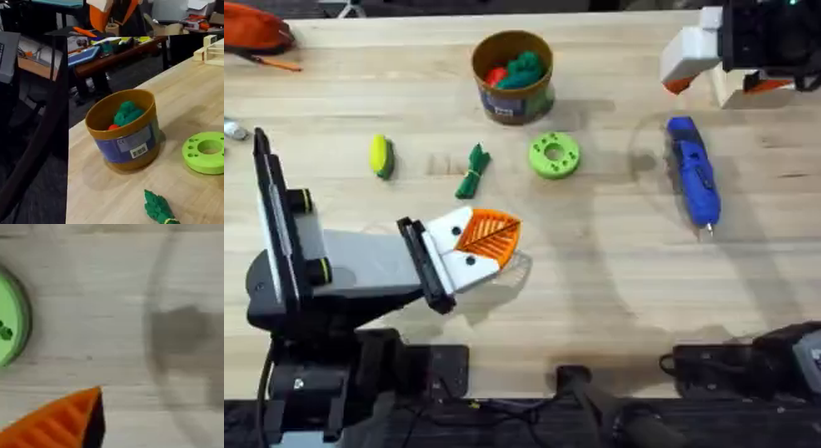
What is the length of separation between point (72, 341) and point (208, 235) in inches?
5.18

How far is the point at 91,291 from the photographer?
38.9 cm

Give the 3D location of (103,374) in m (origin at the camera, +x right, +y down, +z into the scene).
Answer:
(-0.006, 0.030, 0.396)

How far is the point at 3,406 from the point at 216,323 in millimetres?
184

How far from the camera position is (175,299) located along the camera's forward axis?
0.376 meters

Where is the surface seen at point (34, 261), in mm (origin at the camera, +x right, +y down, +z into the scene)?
(-56, -56, 395)

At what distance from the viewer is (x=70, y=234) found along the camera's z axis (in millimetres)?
386

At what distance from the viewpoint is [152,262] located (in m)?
0.376

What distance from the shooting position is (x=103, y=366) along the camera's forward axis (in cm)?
39.5

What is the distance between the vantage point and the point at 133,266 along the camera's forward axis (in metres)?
0.380

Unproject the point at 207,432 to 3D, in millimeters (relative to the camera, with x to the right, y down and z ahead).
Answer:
(75, 77, 386)

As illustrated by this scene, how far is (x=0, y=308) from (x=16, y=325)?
1.6cm

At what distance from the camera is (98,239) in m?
0.383

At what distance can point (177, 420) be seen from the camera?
1.277ft

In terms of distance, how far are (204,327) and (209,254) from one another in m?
0.055

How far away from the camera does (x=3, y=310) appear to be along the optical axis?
38.4 centimetres
